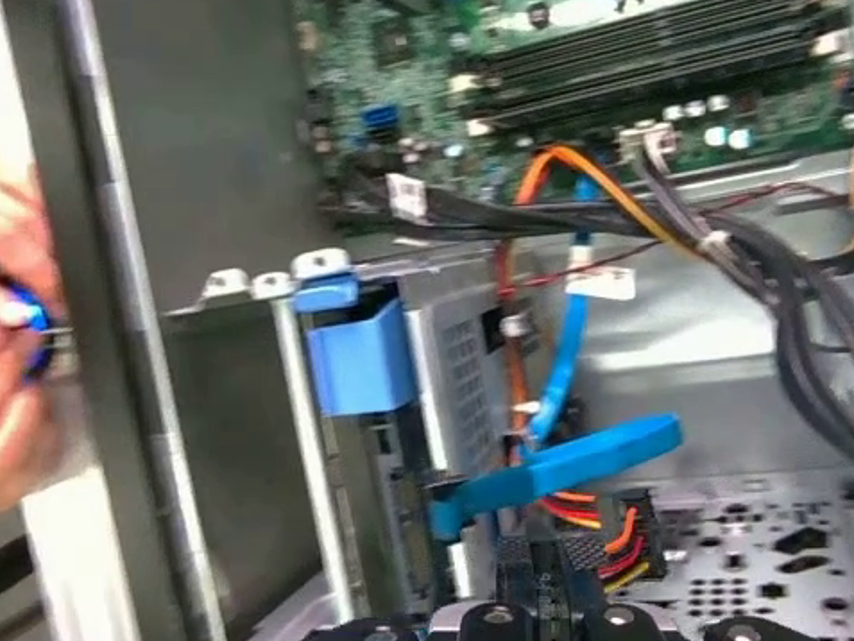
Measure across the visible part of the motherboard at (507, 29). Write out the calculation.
Physical span ≈ 24.8 cm
Edges: (298, 29), (847, 29)
Apparent span = 847 - 298 = 549 px
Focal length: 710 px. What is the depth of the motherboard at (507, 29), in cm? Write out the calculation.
Depth = focal length · physical span / apparent span = 710 · 24.8 / 549 = 32.1 cm
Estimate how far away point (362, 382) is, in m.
0.203
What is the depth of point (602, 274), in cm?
27.6
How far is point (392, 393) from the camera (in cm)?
20.2
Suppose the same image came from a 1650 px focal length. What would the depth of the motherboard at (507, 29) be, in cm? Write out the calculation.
Depth = focal length · physical span / apparent span = 1650 · 24.8 / 549 = 74.5 cm
